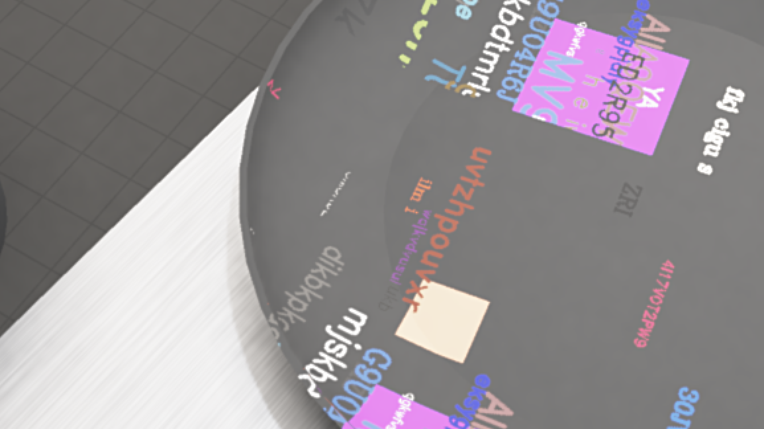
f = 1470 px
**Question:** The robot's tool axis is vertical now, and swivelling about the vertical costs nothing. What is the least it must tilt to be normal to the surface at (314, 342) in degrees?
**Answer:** 35

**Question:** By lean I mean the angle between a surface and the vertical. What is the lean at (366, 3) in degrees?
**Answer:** 54

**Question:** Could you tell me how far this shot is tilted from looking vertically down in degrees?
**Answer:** 33

